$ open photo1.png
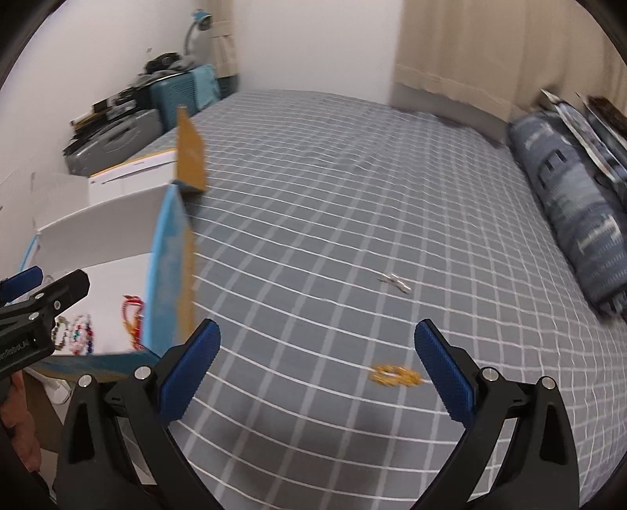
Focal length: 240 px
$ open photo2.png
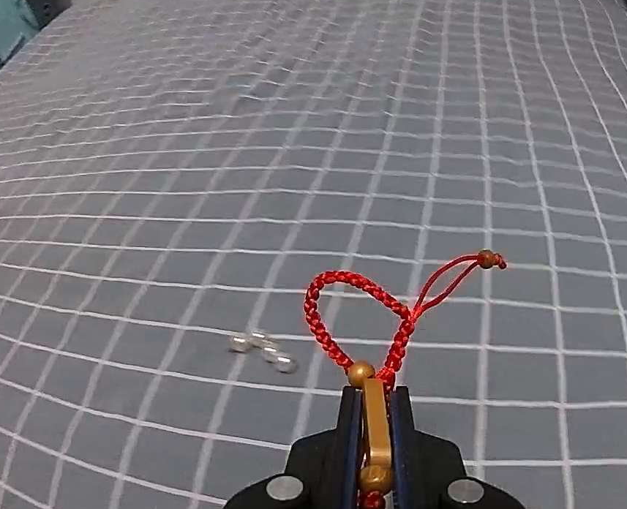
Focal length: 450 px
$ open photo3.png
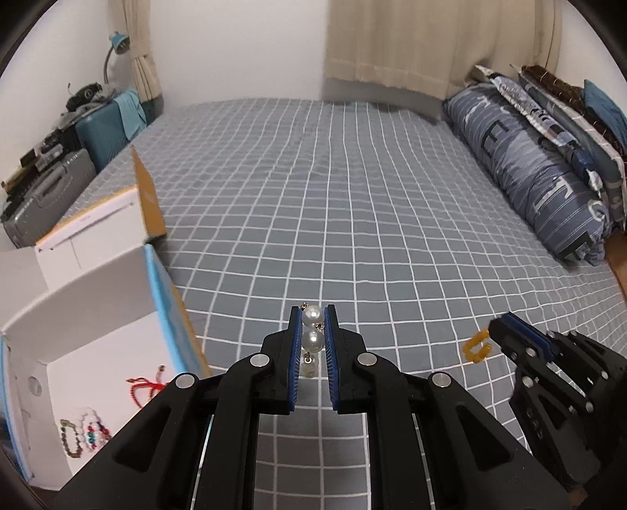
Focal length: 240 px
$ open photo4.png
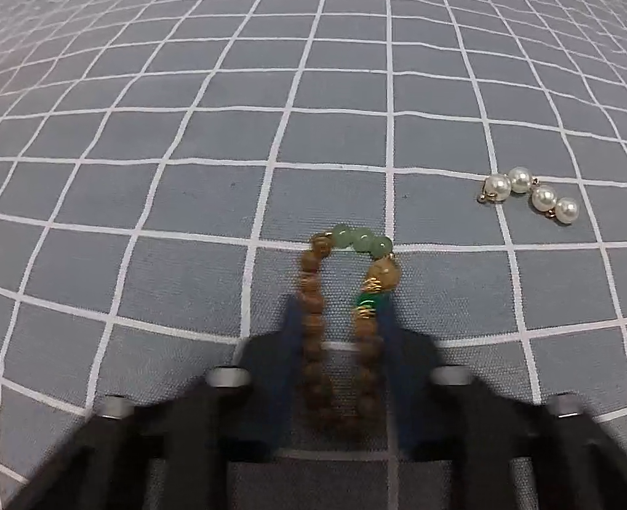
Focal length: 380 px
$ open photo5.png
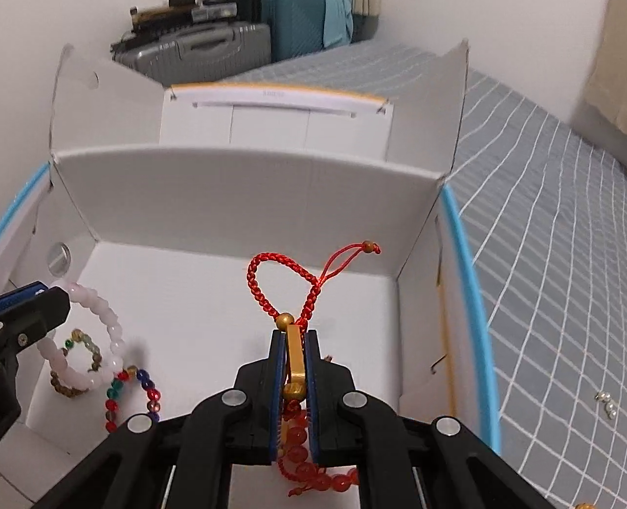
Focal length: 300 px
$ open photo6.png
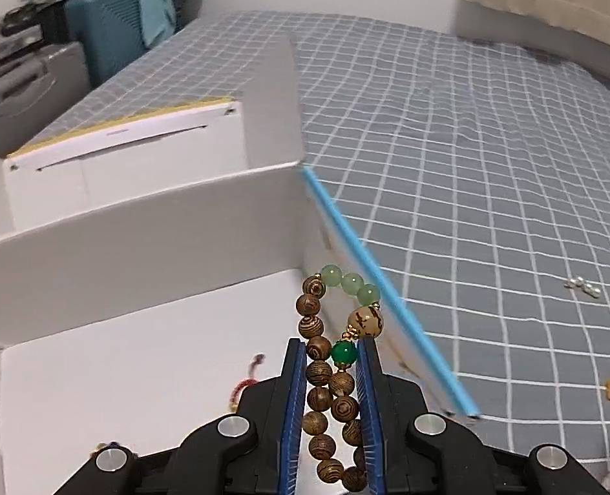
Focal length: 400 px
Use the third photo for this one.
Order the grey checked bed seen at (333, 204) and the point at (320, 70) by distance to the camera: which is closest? The grey checked bed seen at (333, 204)
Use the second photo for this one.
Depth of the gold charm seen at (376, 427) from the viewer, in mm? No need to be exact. 98 mm
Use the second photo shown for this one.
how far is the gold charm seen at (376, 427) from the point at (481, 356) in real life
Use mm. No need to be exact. 179 mm
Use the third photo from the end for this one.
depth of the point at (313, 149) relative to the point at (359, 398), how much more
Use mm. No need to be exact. 51 mm
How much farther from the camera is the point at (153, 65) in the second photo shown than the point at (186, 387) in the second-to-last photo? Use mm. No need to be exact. 487 mm
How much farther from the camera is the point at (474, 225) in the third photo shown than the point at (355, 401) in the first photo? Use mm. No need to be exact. 263 mm
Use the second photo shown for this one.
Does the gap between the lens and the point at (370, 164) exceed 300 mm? Yep
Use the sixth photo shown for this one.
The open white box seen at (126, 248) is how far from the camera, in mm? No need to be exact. 297 mm
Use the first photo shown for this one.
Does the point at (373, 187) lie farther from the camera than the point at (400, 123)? Nope
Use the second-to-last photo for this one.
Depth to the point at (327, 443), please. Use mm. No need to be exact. 63 mm
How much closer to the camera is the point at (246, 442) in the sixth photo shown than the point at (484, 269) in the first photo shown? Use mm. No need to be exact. 298 mm
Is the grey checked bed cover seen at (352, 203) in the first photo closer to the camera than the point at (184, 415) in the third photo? Nope
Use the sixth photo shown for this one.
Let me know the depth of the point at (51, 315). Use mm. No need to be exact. 306 mm
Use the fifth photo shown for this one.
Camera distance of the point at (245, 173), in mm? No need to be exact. 205 mm
